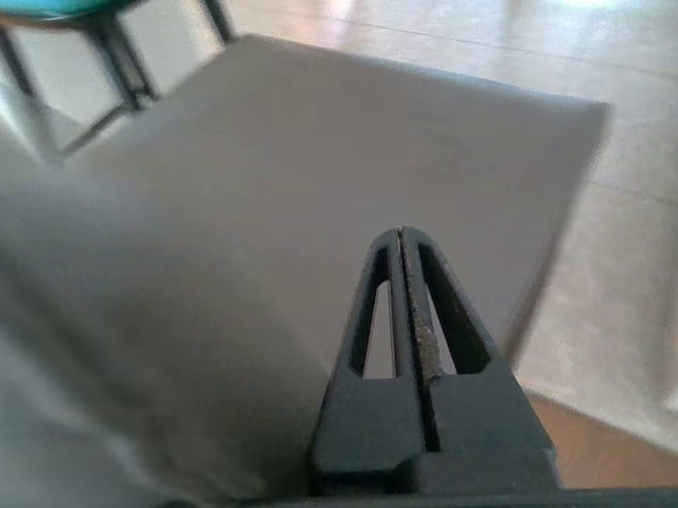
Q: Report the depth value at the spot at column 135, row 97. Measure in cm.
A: 85.6 centimeters
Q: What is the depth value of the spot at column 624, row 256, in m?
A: 0.970 meters
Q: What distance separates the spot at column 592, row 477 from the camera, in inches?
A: 27.4 inches
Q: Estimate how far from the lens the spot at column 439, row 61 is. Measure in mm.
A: 1650 millimeters
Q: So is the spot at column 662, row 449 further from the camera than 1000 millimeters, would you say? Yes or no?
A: No
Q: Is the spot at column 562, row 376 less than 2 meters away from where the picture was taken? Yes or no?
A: Yes
